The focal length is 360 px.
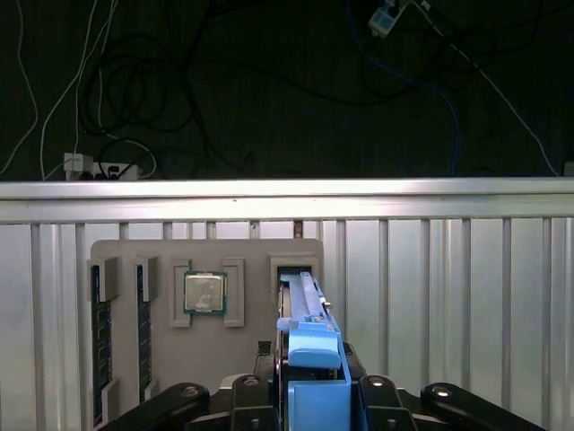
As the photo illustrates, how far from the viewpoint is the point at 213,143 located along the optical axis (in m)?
1.154

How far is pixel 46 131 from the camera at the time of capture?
115.0 cm

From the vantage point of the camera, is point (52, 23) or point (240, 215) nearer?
point (240, 215)

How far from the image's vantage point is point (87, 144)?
115.1 centimetres

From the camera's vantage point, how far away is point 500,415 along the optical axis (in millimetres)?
97

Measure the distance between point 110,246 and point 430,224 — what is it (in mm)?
295

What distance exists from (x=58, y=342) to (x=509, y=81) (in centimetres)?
140.8

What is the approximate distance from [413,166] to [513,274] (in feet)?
2.929

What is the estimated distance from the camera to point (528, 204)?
336 mm

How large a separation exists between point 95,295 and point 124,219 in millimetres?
71

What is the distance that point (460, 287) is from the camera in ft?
1.103

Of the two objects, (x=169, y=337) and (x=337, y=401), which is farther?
(x=169, y=337)

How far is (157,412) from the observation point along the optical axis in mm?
94

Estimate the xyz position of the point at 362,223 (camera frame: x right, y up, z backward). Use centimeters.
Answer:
(7.1, -0.3, -33.2)

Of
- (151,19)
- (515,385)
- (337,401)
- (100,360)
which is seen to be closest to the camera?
(337,401)

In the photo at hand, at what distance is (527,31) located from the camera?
1171 mm

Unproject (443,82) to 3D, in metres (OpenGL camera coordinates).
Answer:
(0.520, 0.458, -1.169)
